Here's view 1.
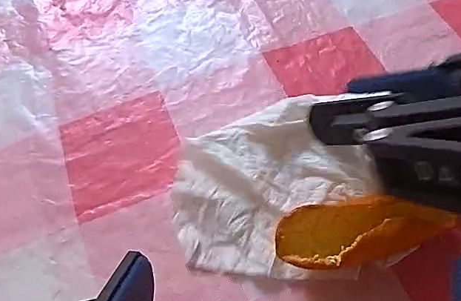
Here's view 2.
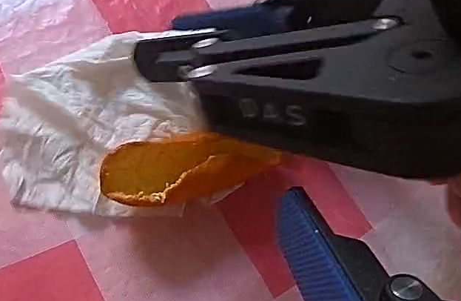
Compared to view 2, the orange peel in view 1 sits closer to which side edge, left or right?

Right

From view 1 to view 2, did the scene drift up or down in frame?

Up

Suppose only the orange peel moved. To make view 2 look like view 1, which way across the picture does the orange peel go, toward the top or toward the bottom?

Toward the bottom

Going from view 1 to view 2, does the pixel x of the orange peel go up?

No

